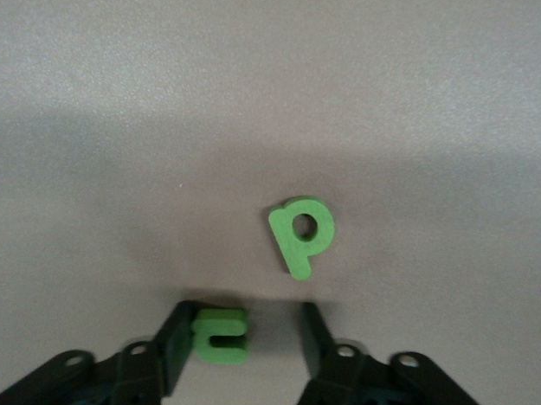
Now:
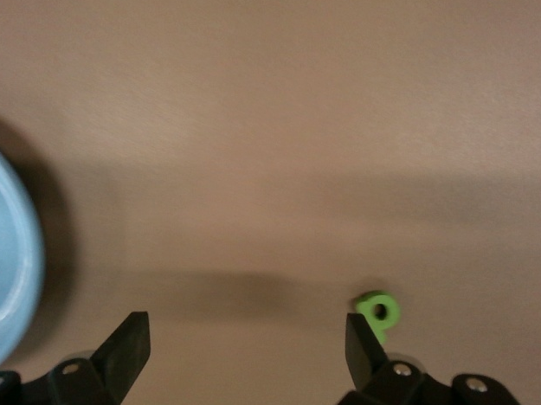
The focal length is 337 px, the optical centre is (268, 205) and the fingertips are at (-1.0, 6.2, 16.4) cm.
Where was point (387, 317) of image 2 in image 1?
[314, 236]
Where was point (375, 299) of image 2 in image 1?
[298, 207]
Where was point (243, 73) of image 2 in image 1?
out of view
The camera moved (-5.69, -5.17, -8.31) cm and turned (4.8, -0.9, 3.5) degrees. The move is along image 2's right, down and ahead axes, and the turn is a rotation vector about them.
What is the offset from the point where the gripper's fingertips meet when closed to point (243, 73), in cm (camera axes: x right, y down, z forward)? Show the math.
Same point in image 1: out of view, so can't triangulate
Depth ≈ 20.7 cm
Right of the camera = (x - centre x) × depth / focal length = (243 - 268) × 20.7 / 337 = -1.5 cm
Down from the camera = (y - centre y) × depth / focal length = (73 - 205) × 20.7 / 337 = -8.1 cm
Offset = (right, down, depth) - fingertips = (-1.5, -8.1, 20.7) - (-1.0, 6.2, 16.4) = (-0.5, -14.3, 4.3) cm
Between the fingers? no
